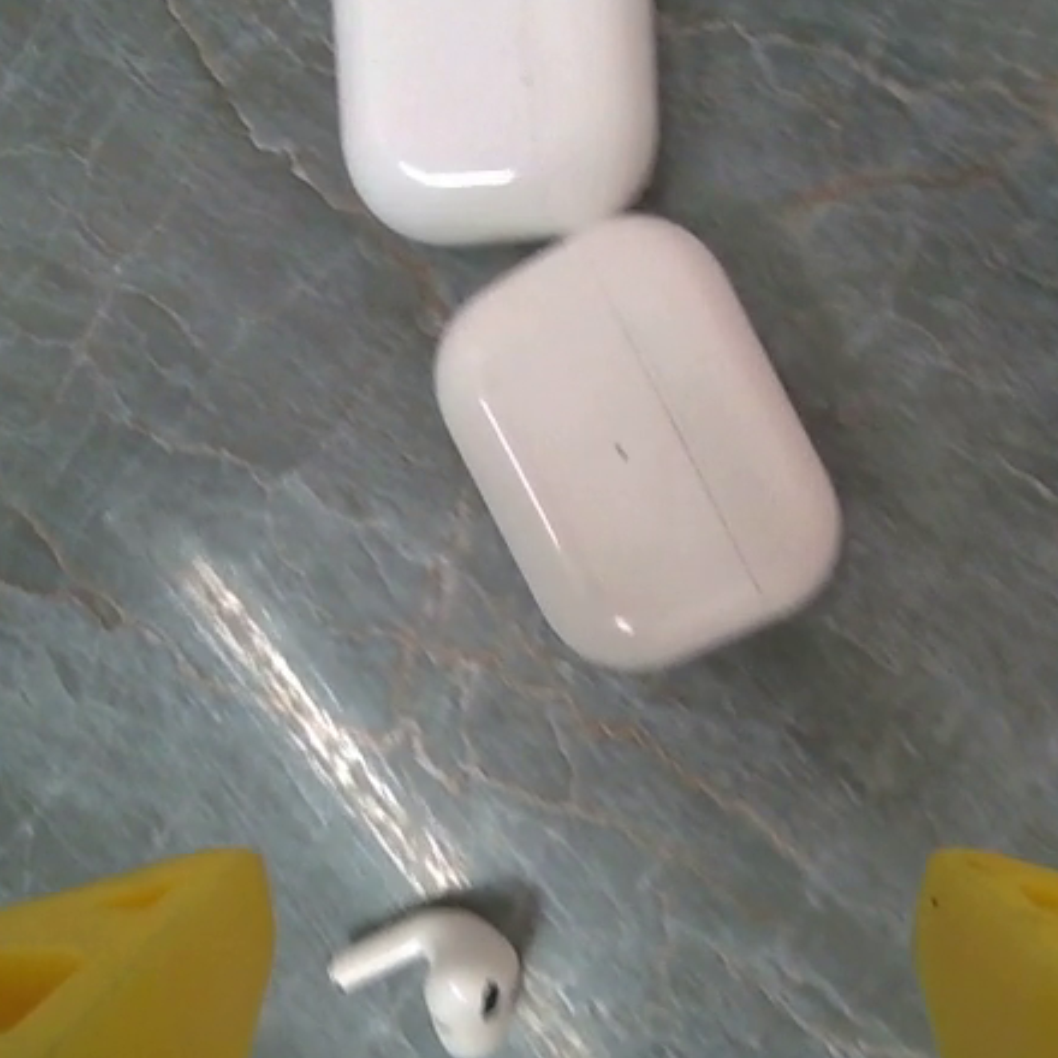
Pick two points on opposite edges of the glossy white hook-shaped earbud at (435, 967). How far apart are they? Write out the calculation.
Real size ≈ 2.7 cm
Opposite edges: (375, 930), (512, 1014)
Size in the image = √((512 - 375)² + (1014 - 930)²) = 161 px
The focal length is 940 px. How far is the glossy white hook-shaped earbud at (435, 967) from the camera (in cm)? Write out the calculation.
Distance = focal length · real size / size in the image = 940 · 2.7 / 161 = 15.8 cm
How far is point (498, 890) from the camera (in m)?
0.157
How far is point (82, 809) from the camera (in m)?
0.167
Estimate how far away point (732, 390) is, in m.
0.122
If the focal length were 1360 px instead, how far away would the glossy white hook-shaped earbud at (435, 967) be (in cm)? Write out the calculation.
Distance = focal length · real size / size in the image = 1360 · 2.7 / 161 = 22.8 cm
